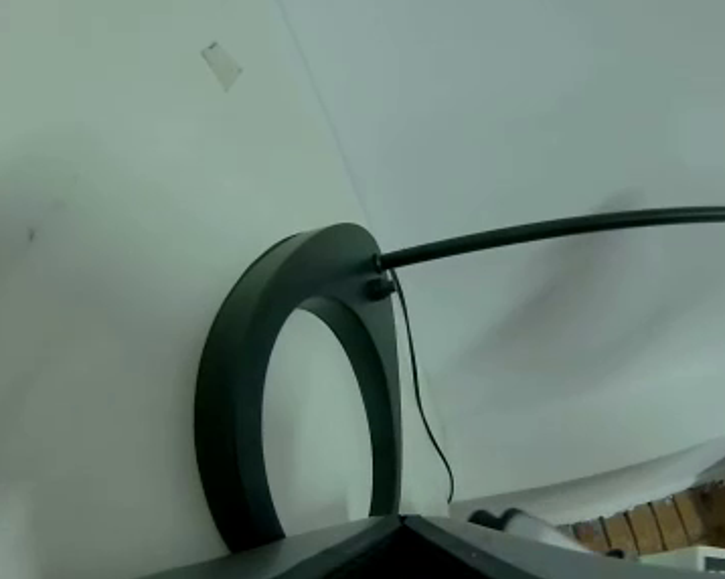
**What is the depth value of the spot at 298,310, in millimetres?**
135 millimetres

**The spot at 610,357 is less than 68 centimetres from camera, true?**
yes

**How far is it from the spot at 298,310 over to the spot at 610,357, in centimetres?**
46.8 centimetres

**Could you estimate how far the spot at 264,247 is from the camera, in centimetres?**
13.0 centimetres

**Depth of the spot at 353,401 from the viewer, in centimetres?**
16.3 centimetres

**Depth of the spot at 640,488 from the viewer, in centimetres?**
33.0 centimetres

